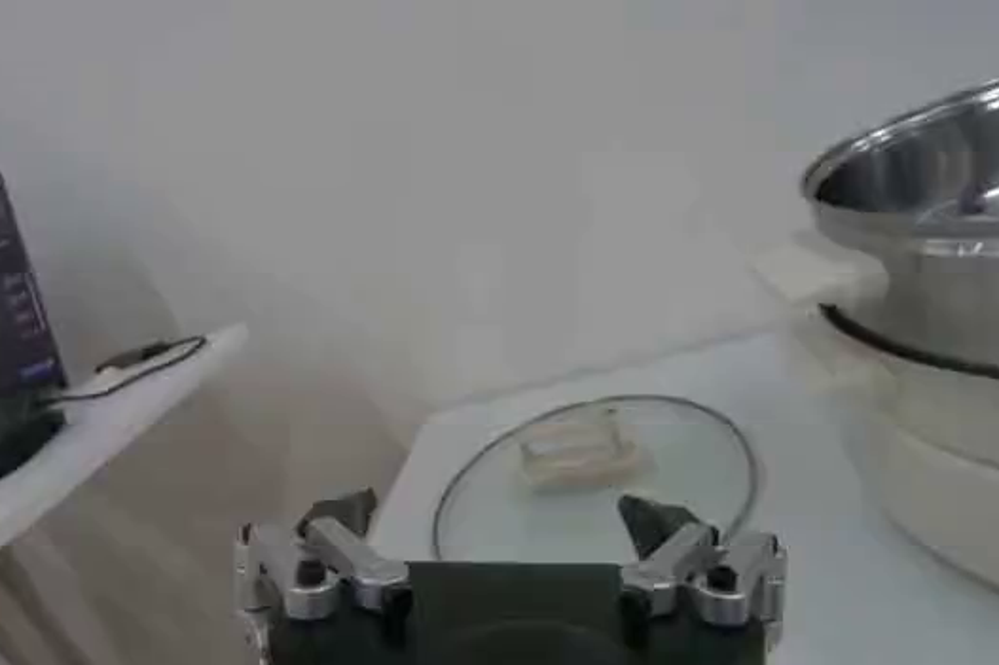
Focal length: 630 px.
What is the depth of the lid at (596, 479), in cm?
60.7
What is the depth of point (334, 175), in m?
0.739
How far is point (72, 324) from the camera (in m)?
0.934
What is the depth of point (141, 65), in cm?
73.7
